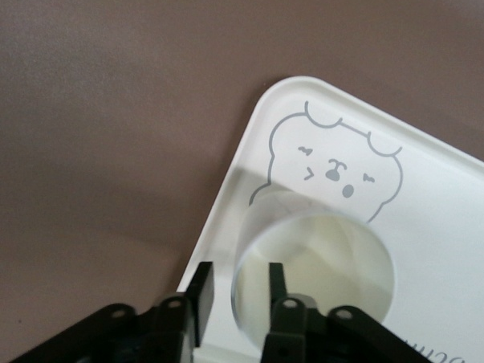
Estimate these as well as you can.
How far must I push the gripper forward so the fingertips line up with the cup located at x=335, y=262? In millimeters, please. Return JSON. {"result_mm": 32}
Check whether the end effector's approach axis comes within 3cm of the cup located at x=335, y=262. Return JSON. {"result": false}
